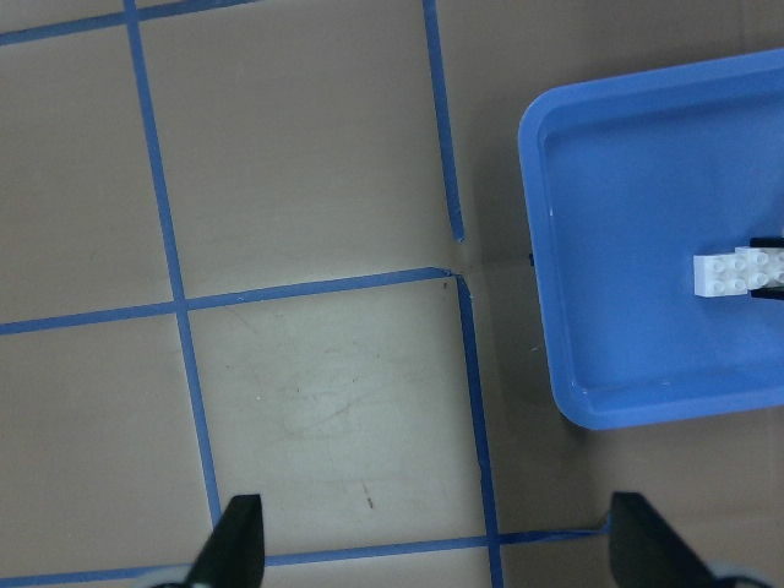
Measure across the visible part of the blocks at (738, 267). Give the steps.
Actual size ≈ 3.6 cm
Edge pixels: (737, 248), (741, 294)
Apparent size = √((741 − 737)² + (294 − 248)²) = 46 px
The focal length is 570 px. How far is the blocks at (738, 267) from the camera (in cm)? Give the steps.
Distance from the camera = focal length × actual size ÷ apparent size = 570 × 3.6 ÷ 46 = 44.6 cm
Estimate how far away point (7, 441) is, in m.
0.51
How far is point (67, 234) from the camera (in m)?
0.48
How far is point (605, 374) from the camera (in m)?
0.47
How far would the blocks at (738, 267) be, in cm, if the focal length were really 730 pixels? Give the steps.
Distance from the camera = focal length × actual size ÷ apparent size = 730 × 3.6 ÷ 46 = 57.1 cm
